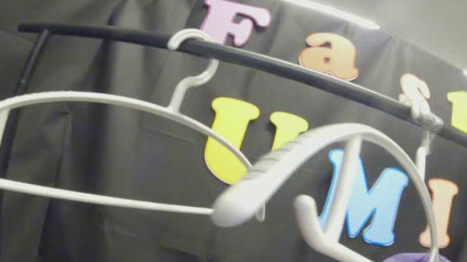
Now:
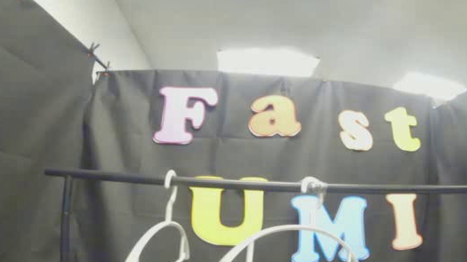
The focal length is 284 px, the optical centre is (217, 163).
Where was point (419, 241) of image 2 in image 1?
[446, 242]
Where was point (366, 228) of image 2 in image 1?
[399, 209]
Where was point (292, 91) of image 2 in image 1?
[355, 36]
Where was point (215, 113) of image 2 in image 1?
[263, 35]
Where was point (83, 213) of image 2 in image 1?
[79, 119]
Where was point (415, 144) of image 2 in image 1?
out of view
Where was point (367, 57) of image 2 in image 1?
[432, 39]
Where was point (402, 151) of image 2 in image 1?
[457, 136]
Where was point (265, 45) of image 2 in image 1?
out of view
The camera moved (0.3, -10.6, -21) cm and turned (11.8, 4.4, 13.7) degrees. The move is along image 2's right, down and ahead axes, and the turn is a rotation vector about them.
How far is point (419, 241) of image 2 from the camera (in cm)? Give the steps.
Match in image 1: (446, 242)
Lens distortion: too large to triangulate
Depth ≈ 106.1 cm
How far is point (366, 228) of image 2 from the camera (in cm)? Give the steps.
Match in image 1: (399, 209)
Lens distortion: too large to triangulate
Depth ≈ 109.7 cm
